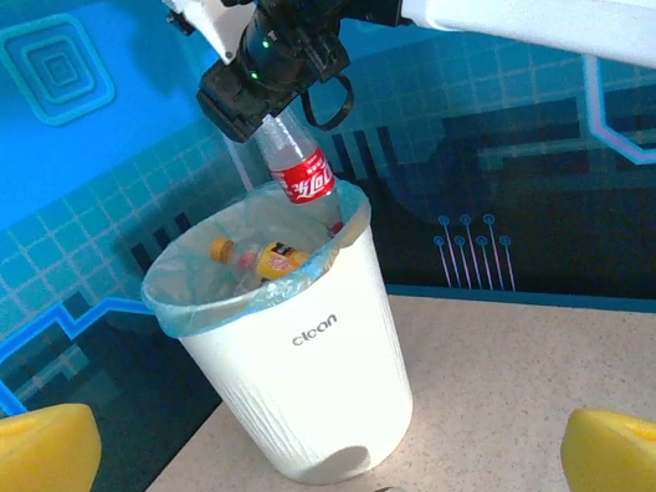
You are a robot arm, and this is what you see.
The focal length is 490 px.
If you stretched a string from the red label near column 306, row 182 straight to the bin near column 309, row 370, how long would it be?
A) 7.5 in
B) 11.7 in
A)
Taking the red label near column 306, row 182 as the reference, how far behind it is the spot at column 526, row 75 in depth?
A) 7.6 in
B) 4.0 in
B)
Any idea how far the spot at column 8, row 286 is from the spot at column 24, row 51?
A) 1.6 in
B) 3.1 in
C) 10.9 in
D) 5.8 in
C)
